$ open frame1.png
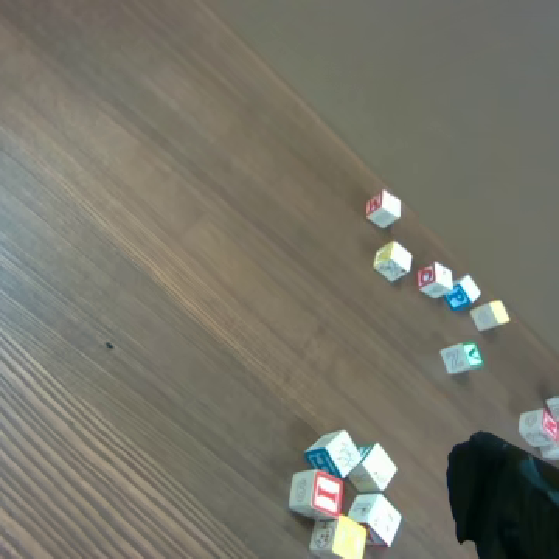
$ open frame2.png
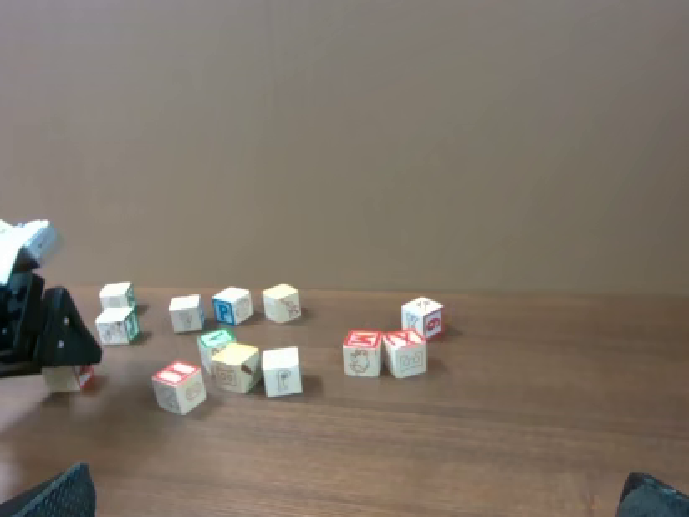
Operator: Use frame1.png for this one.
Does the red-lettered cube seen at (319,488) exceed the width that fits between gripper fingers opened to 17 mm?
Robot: yes
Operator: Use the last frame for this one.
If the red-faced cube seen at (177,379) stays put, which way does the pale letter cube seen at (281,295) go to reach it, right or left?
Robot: left
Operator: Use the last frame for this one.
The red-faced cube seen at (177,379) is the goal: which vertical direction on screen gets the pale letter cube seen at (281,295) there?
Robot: down
